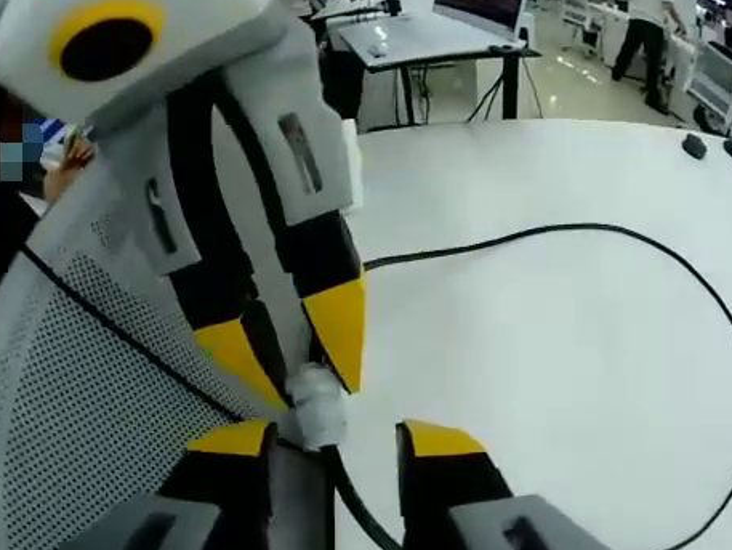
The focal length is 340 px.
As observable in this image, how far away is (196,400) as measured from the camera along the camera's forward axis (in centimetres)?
18.4

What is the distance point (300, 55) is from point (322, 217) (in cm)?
5.3

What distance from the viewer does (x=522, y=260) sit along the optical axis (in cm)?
33.7

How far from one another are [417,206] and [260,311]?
0.318m

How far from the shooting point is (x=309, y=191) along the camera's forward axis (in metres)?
0.101

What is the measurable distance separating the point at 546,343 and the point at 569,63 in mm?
4084

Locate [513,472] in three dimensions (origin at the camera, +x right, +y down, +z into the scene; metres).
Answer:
(0.118, 0.153, 0.215)

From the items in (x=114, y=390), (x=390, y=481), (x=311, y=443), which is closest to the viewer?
(x=311, y=443)

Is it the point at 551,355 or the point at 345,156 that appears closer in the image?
the point at 345,156

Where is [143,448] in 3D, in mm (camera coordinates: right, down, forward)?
(-124, 99, 143)

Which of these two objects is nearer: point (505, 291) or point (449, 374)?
point (449, 374)

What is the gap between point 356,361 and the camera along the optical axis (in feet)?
0.379

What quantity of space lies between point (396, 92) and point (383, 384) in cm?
169.8

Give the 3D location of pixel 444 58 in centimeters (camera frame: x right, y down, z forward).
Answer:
(11.7, -30.7, 40.3)

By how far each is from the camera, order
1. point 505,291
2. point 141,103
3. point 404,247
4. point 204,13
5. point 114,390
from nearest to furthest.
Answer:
point 204,13 < point 141,103 < point 114,390 < point 505,291 < point 404,247

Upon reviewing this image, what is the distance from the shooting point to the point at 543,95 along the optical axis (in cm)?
221.3

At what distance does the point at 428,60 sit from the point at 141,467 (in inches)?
21.02

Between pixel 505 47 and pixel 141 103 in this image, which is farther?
pixel 505 47

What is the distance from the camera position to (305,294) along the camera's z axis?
0.354 feet

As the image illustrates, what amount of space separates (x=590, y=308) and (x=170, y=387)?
36.6 centimetres

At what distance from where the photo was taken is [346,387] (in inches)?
4.78

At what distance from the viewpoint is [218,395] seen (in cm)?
20.2

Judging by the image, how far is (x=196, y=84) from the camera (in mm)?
92
